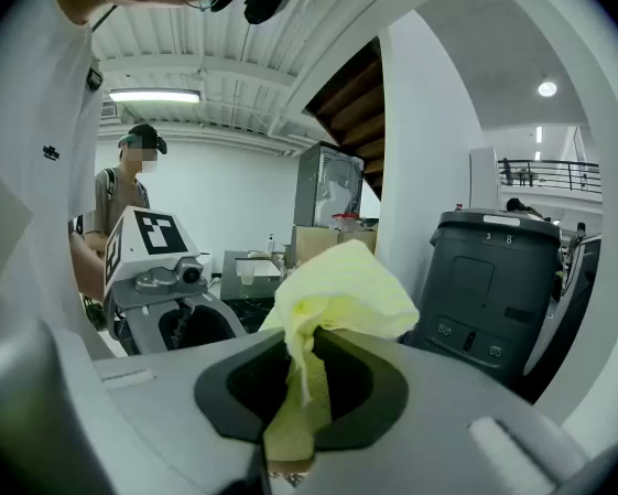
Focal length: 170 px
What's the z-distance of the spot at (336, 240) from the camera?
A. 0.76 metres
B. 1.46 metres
A. 0.76 metres
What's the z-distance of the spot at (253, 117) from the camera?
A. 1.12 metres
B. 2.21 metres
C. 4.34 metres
B. 2.21 metres
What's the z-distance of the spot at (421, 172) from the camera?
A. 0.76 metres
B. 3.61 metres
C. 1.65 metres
A. 0.76 metres
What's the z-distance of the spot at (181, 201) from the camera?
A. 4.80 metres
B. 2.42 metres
B. 2.42 metres
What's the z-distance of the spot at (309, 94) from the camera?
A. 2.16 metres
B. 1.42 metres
B. 1.42 metres
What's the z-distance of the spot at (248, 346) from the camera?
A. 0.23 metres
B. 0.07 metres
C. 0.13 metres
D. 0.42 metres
B. 0.07 metres
